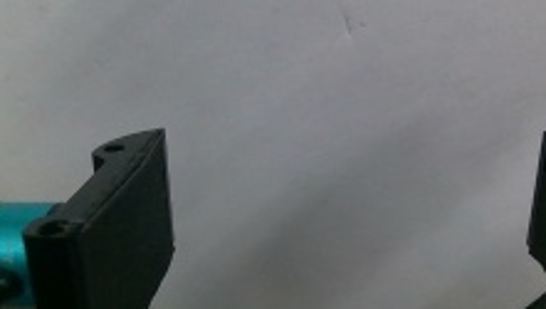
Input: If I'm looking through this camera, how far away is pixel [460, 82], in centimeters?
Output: Estimated at 12.9 centimeters.
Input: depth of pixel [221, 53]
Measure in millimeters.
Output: Maybe 134 millimeters.
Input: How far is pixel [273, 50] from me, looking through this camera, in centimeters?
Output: Somewhere near 13.3 centimeters.
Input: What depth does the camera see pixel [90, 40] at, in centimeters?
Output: Close to 13.7 centimeters.
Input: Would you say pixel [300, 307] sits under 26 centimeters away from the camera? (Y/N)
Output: Y
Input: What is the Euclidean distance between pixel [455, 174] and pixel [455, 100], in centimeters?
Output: Somewhere around 1.9 centimeters.
